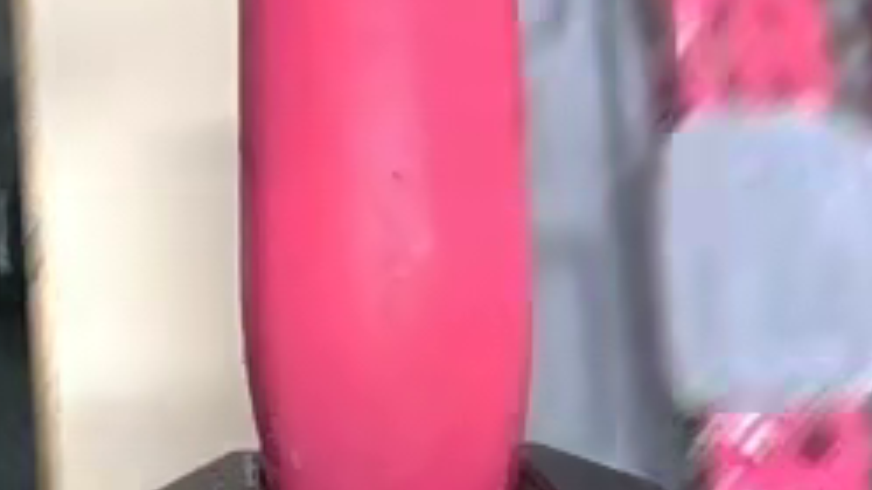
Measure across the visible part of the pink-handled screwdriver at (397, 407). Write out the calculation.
Physical size ≈ 1.8 cm
Opposite edges: (255, 409), (525, 406)
Apparent size = √((525 - 255)² + (409 - 406)²) = 270 px
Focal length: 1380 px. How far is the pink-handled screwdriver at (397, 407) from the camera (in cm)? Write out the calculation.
Distance from the camera = focal length · physical size / apparent size = 1380 · 1.8 / 270 = 9.2 cm
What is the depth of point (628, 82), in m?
0.15
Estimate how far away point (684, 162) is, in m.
0.14
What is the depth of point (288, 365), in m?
0.09
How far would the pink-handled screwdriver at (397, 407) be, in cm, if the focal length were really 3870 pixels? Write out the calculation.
Distance from the camera = focal length · physical size / apparent size = 3870 · 1.8 / 270 = 25.8 cm
